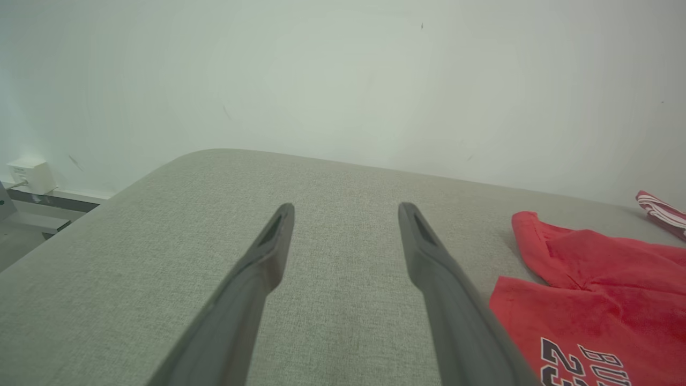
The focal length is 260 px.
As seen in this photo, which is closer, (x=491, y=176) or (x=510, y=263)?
(x=510, y=263)

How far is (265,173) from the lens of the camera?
0.39 meters

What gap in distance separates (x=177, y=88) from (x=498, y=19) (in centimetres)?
69.4

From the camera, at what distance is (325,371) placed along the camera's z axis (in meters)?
0.17

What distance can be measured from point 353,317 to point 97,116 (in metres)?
0.82

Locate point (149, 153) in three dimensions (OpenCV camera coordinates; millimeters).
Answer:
(-512, -135, 659)

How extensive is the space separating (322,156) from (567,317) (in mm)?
532

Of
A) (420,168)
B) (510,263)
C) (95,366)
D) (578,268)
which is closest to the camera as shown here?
(95,366)

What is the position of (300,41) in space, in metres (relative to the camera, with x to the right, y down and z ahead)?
(-0.090, -0.337, 0.523)

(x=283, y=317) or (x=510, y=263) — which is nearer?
(x=283, y=317)

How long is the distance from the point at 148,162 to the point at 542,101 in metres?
0.96

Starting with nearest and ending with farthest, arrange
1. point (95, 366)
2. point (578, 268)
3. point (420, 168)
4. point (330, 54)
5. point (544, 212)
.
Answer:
point (95, 366) → point (578, 268) → point (544, 212) → point (330, 54) → point (420, 168)

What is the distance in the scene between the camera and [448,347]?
0.207ft

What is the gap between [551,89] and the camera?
53.4 cm

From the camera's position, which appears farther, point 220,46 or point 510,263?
point 220,46

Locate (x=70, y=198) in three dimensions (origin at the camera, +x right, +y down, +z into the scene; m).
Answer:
(-0.814, -0.019, 0.723)

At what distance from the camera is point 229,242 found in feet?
0.85

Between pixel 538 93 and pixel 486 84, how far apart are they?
4.49 inches

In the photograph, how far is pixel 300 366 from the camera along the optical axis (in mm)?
175

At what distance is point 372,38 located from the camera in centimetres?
51.3

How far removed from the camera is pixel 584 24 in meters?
0.47

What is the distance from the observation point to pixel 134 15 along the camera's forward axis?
51.5 cm

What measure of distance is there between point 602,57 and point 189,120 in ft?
3.00
